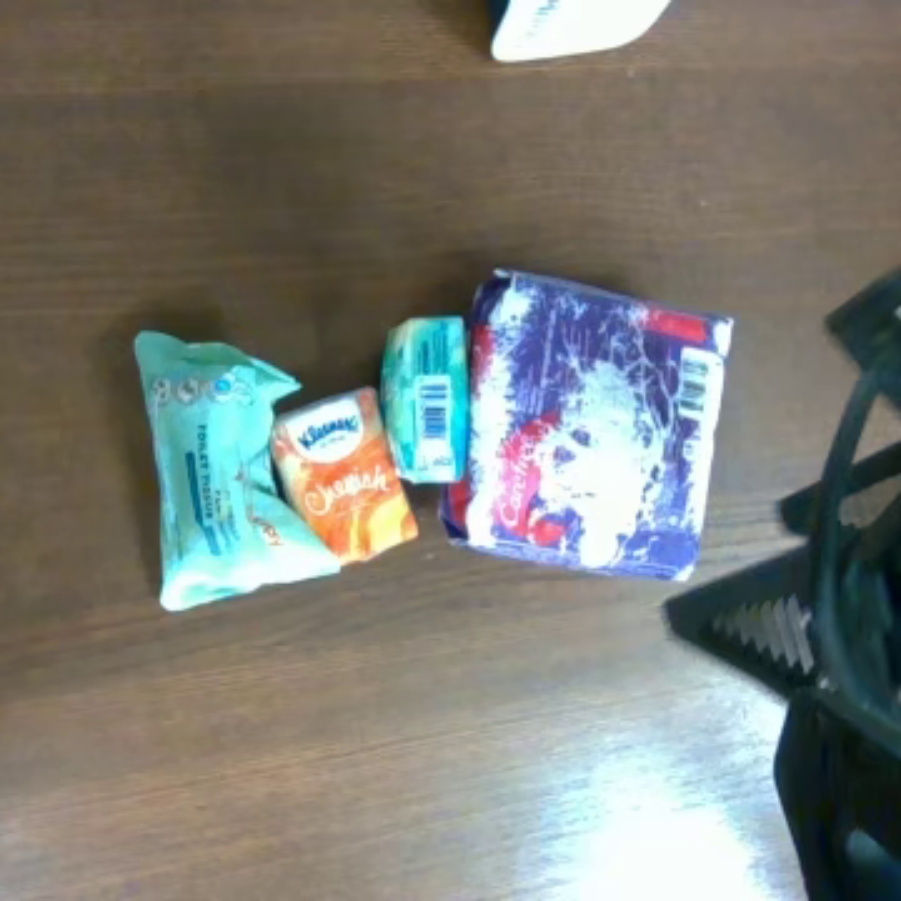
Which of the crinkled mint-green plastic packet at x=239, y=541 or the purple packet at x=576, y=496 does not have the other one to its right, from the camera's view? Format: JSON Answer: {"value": "the purple packet"}
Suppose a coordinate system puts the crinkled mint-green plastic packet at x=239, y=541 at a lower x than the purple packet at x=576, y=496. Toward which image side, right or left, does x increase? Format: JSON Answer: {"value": "right"}
